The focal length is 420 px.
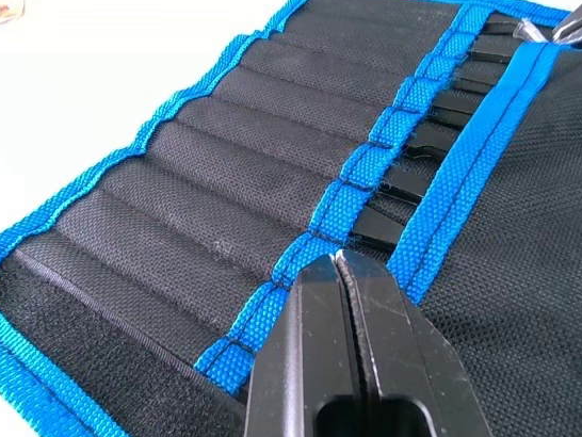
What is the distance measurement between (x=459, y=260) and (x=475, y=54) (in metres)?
0.089

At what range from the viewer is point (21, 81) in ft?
0.619

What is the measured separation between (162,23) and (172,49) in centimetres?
2.7

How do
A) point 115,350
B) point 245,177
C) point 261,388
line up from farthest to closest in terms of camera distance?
point 245,177, point 115,350, point 261,388

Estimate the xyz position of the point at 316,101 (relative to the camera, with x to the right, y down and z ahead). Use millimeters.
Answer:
(9, -41, 147)

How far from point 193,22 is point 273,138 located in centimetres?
9.8

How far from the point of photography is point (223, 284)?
0.107 m

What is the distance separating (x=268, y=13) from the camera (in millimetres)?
193

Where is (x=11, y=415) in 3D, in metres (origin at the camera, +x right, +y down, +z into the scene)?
(-0.063, 0.044, 0.093)

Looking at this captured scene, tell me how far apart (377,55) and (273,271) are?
9.9cm

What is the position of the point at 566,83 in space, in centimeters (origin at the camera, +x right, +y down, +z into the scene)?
(8.7, -4.3, 13.0)

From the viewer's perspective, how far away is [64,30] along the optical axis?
0.212 meters

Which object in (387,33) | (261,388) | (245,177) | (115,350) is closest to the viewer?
(261,388)

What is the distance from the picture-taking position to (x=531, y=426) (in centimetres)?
8.1

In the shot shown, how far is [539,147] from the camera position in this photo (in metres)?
0.119

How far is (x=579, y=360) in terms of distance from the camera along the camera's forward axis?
87 millimetres

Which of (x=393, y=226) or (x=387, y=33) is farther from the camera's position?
(x=387, y=33)

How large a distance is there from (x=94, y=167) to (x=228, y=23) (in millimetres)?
96

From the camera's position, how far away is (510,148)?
0.119 meters

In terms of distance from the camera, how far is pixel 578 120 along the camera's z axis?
0.402 ft

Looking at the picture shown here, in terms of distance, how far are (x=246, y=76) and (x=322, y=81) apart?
0.101 feet

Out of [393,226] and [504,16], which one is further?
[504,16]

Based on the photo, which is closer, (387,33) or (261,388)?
(261,388)
